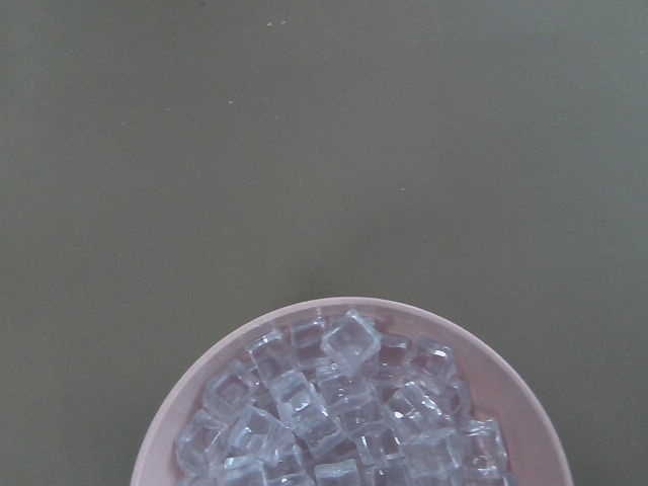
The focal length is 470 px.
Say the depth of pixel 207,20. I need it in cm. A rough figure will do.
It's roughly 33 centimeters from the lens.

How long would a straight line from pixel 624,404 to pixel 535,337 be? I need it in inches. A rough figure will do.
Estimated: 3 inches.

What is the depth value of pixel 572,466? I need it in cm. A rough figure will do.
The camera is 30 centimeters from pixel 572,466.

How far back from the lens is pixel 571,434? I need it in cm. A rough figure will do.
30 centimeters from the camera.

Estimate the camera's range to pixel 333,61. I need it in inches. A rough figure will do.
The camera is 13 inches from pixel 333,61.

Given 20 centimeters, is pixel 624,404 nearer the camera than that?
nope

